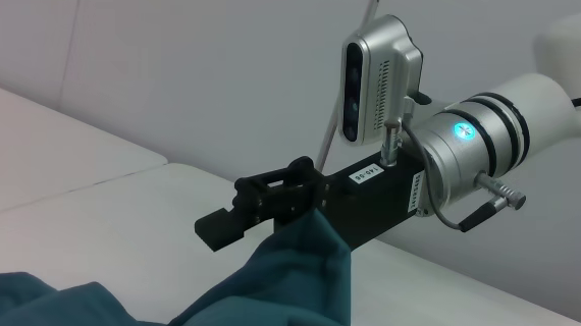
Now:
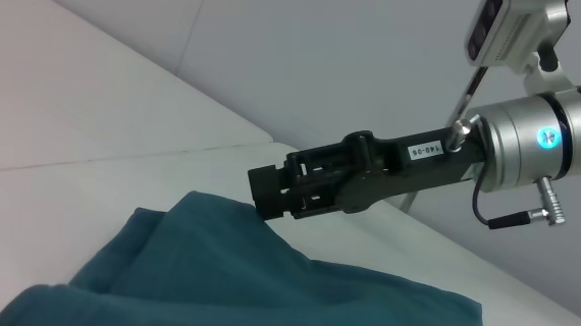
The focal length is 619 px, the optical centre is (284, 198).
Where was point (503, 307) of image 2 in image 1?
[405, 286]
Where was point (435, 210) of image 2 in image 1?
hidden
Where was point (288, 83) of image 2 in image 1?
[173, 102]
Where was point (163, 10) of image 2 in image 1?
[34, 47]
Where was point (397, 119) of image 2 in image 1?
[283, 123]
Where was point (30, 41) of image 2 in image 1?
out of view
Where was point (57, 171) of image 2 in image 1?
out of view
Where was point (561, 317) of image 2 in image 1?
[460, 284]
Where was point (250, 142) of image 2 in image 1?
[143, 167]
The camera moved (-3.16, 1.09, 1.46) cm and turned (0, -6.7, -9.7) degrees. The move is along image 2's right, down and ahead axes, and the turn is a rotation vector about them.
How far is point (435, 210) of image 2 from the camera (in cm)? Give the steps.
Same point in image 1: hidden, so can't triangulate
Depth ≈ 75.8 cm
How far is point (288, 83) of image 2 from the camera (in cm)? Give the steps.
Same point in image 1: (173, 102)
Lens distortion: small
Without the rotation = (173, 102) rotated by (0, 6.7, 9.7) degrees = (264, 92)
Disparity in x = 264 − 288 = -24 px
Pixels from centre = 264 − 284 = -20 px
Depth = (focal length × move right − pixels from centre × move ahead) / disparity = (619 × (-3.16) − (-20) × 1.46) / (-24) = (-1956.04 − (-29.2)) / (-24) = -1926.84 / (-24) = 80.3 cm
